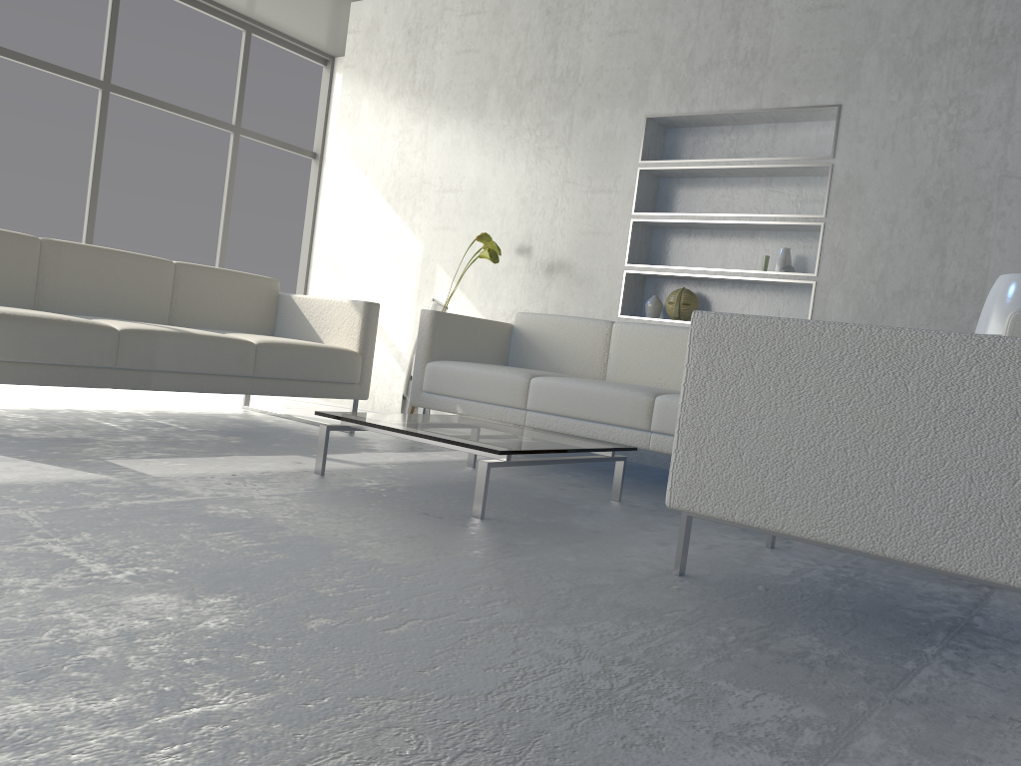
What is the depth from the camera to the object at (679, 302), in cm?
424.6
